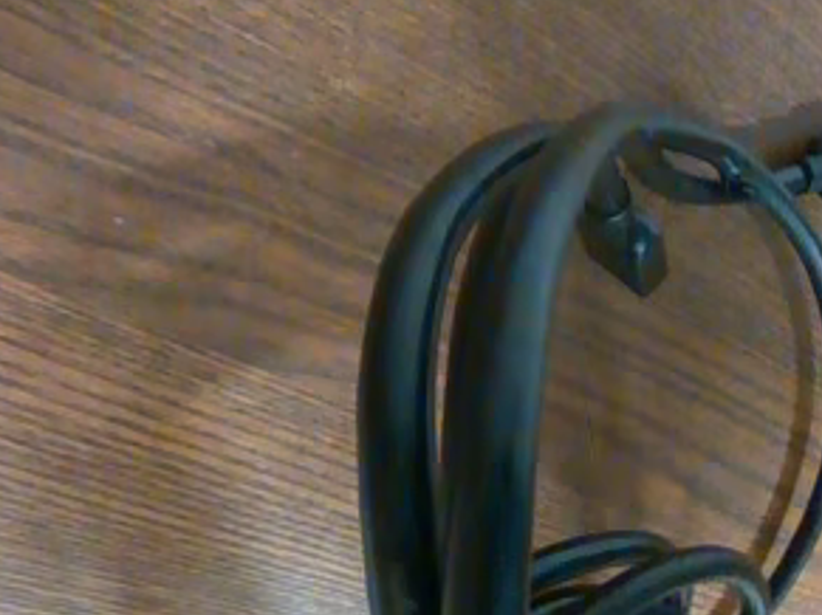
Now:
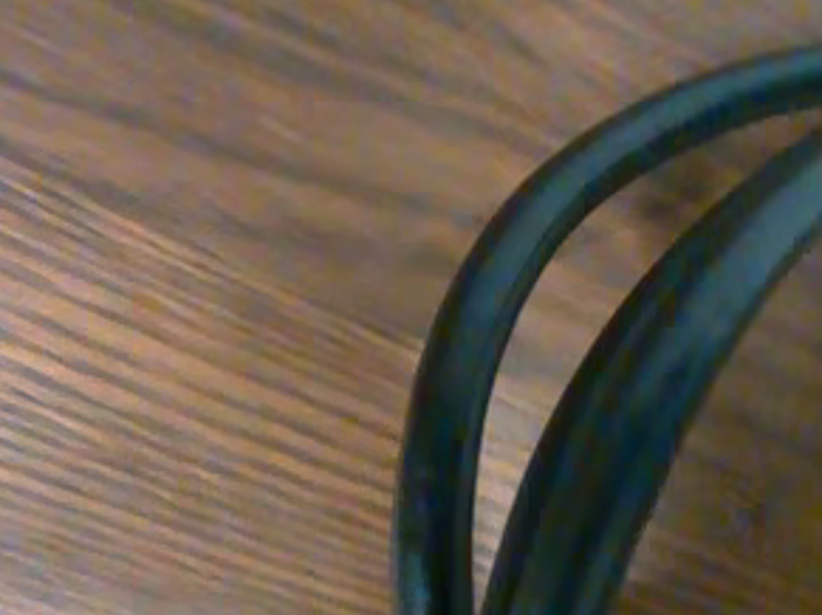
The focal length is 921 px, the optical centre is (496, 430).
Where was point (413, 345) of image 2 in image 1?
[214, 356]
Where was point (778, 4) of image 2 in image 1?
[435, 140]
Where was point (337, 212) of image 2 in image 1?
[161, 273]
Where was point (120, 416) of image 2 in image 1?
[18, 408]
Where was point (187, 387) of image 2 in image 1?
[64, 388]
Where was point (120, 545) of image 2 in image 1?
[18, 496]
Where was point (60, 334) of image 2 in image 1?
out of view
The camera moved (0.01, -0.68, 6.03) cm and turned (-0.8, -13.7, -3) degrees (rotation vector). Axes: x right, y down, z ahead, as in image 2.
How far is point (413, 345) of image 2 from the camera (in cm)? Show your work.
Match in image 1: (214, 356)
Lens distortion: small
Corrected for the turn = (214, 356) rotated by (0.8, 13.7, 3) degrees = (447, 338)
Shift in x = 447 − 413 = 34 px
Pixels from centre = 447 − 496 = -49 px
Depth = (focal length × move right − pixels from centre × move ahead) ÷ shift = (921 × 0.01 − (-49) × 6.03) ÷ 34 = (9.21 − (-295.47)) ÷ 34 = 304.68 ÷ 34 = 9.0 cm
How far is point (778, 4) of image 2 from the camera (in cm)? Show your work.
Match in image 1: (435, 140)
Lens distortion: small
Corrected for the turn = (435, 140) rotated by (0.8, 13.7, 3) degrees = (673, 124)
Shift in y = 124 − 4 = 120 px
Pixels from centre = 124 − 430 = -306 px
Depth = (focal length × move down − pixels from centre × move ahead) ÷ shift = (921 × (-0.68) − (-306) × 6.03) ÷ 120 = (-626.28 − (-1845.18)) ÷ 120 = 1218.9 ÷ 120 = 10.2 cm
